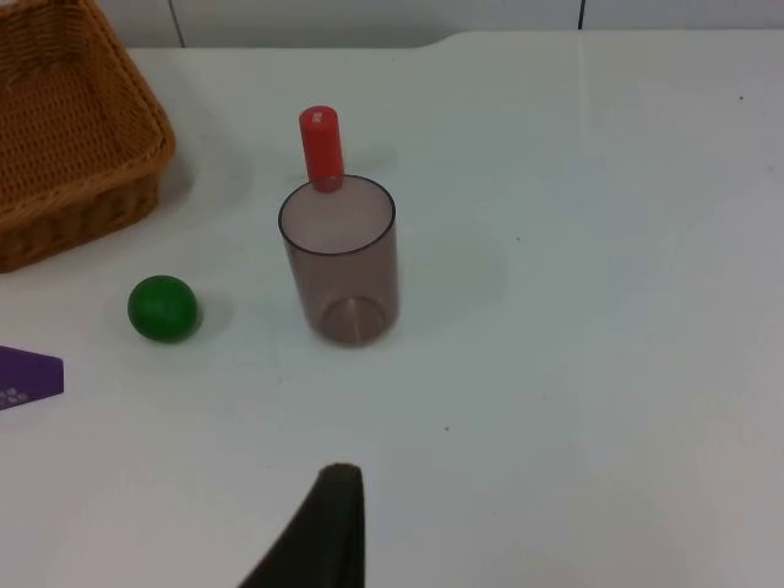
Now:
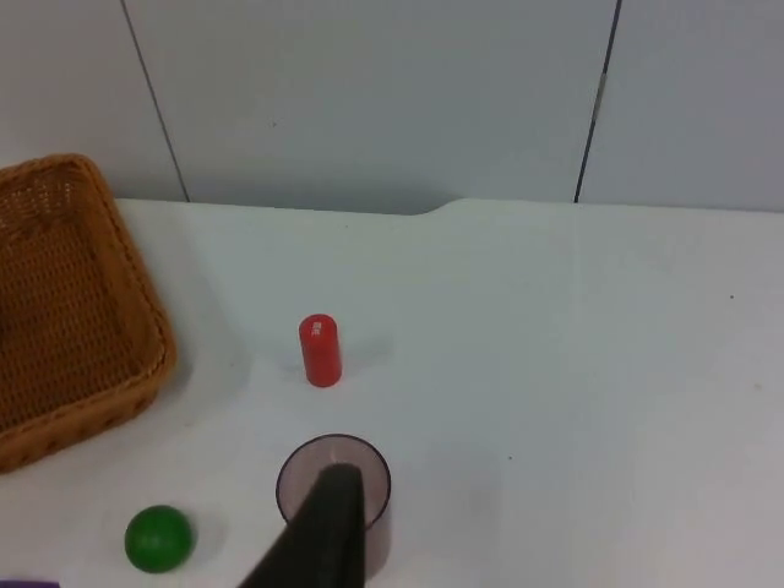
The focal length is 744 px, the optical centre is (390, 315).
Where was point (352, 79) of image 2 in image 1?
out of view
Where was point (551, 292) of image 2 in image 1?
[557, 103]
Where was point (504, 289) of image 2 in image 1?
[508, 104]
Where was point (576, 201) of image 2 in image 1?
[579, 28]
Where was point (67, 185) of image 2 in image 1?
[66, 25]
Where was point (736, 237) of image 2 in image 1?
[743, 50]
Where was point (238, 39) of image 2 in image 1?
out of view
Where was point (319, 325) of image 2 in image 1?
[319, 114]
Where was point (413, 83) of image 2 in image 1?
out of view
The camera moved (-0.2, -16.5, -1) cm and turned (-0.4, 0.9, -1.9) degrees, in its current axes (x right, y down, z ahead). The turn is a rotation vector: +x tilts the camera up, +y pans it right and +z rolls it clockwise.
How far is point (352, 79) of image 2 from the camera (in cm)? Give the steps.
In image 1: out of view, so can't triangulate
Depth by eye ≈ 65.9 cm
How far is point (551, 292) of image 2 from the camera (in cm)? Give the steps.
In image 1: (557, 103)
Lens distortion: small
Corrected for the turn = (557, 103) rotated by (0.4, -0.9, 1.9) degrees = (552, 104)
Parallax in y = 104 − 292 = -188 px
Pixels from centre = 104 − 315 = -211 px
Depth = (focal length × move down − pixels from centre × move ahead) ÷ parallax = (744 × (-16.5) − (-211) × (-1)) ÷ (-188) = (-12276 − 211) ÷ (-188) = -12487 ÷ (-188) = 66.4 cm
